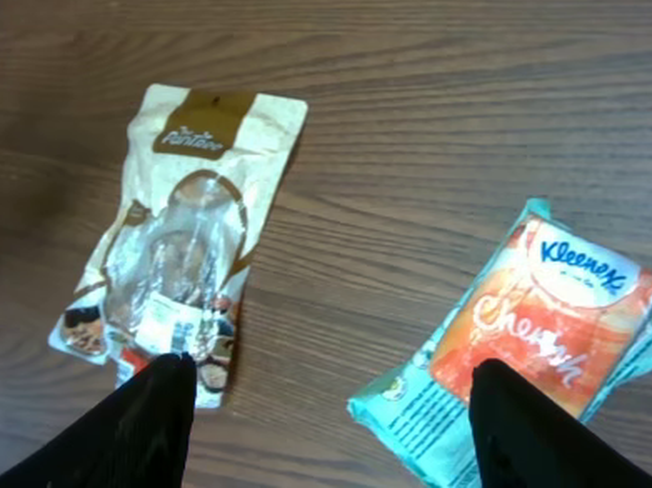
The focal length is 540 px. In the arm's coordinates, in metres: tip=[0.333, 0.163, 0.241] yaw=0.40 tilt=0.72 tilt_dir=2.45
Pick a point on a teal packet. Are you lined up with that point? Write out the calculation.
Teal packet: at (409, 405)
Going straight down, the gripper lands at: (453, 336)
Error right in the picture ≈ -0.023 m
Error up in the picture ≈ -0.029 m
Picture right, in the arm's axes = (cos(yaw), sin(yaw)) = (cos(0.40), sin(0.40)) = (0.921, 0.389)
Picture up, in the arm's axes = (-sin(yaw), cos(yaw)) = (-0.389, 0.921)
Move = error right * picture right + error up * picture up = -0.023 * (0.921, 0.389) + (-0.029) * (-0.389, 0.921) = (-0.010, -0.036) m
Goal = tip + move = (0.333, 0.163) + (-0.010, -0.036) = (0.323, 0.127) m
Distance to move = sqrt((-0.010)^2 + (-0.036)^2) = 0.037 m
Lined up (within 0.02 m)? 0.037 >= 0.02, so no
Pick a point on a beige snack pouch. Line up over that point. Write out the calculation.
Beige snack pouch: at (212, 140)
Going straight down, the gripper lands at: (453, 336)
Error right in the picture ≈ -0.195 m
Error up in the picture ≈ 0.127 m
Picture right, in the arm's axes = (cos(yaw), sin(yaw)) = (cos(0.40), sin(0.40)) = (0.921, 0.389)
Picture up, in the arm's axes = (-sin(yaw), cos(yaw)) = (-0.389, 0.921)
Move = error right * picture right + error up * picture up = -0.195 * (0.921, 0.389) + 0.127 * (-0.389, 0.921) = (-0.229, 0.041) m
Goal = tip + move = (0.333, 0.163) + (-0.229, 0.041) = (0.104, 0.204) m
Distance to move = sqrt((-0.229)^2 + 0.041^2) = 0.233 m
Lined up to begin with (within 0.02 m)? 0.233 >= 0.02, so no
